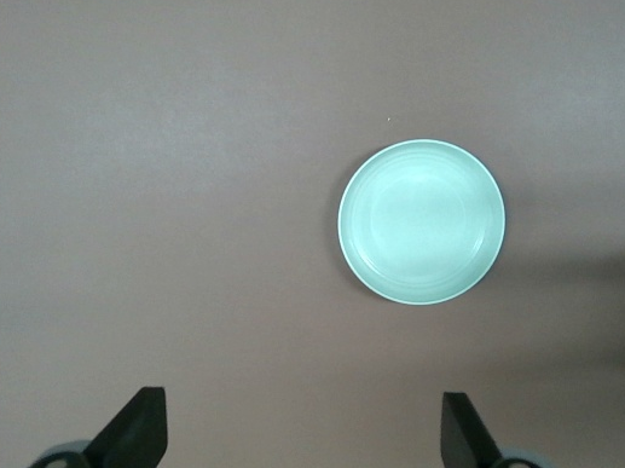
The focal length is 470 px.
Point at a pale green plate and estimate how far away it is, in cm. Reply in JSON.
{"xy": [422, 208], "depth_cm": 53.9}
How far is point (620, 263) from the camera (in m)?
0.537
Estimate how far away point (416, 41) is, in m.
0.517
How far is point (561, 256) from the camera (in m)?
0.540
